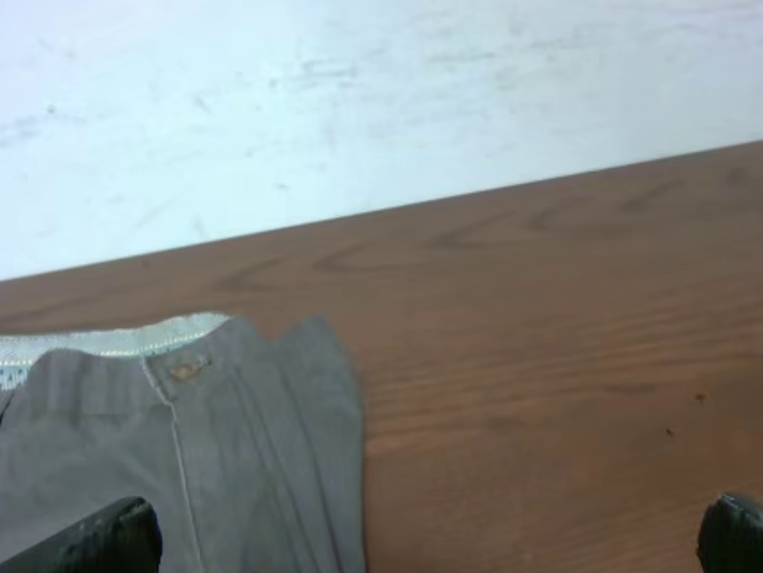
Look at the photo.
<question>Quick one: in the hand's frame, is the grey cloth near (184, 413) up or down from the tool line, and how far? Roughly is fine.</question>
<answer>The up/down offset of the grey cloth near (184, 413) from the tool axis, in gripper coordinates, is 4 in down.</answer>
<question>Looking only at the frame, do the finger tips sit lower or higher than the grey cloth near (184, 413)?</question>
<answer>In the frame, the finger tips appear lower than the grey cloth near (184, 413).</answer>
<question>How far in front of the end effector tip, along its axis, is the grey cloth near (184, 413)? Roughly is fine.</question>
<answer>The axial distance from the jaws to the grey cloth is 7 in.</answer>
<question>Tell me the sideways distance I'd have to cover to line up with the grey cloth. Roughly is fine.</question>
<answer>The arm's lateral step to align the jaws with the grey cloth is 5 in to the left.</answer>
